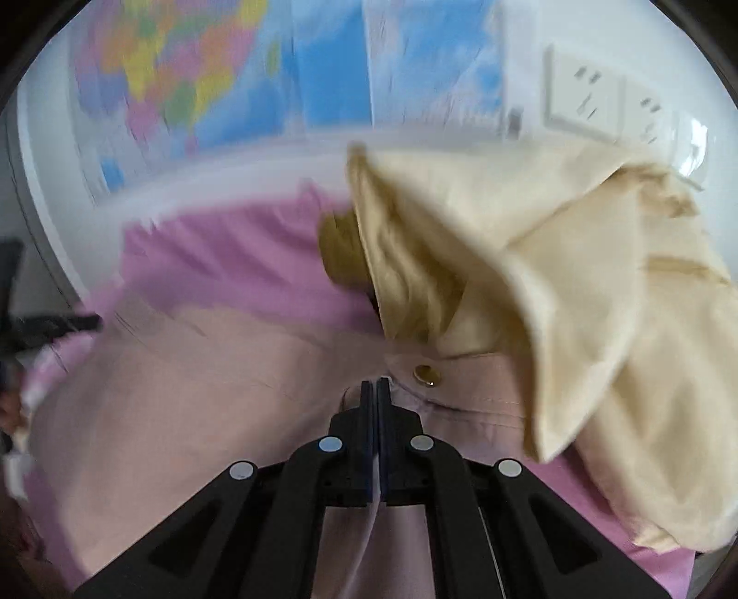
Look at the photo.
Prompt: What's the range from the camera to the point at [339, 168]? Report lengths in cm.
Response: 28.7 cm

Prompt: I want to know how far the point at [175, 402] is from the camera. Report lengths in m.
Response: 0.156 m

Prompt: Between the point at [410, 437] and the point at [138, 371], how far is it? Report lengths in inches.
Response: 8.8 in

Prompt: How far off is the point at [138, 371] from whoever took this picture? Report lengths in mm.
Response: 173 mm

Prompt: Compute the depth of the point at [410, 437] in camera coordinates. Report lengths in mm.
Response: 80 mm

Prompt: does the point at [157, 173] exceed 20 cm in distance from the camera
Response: yes

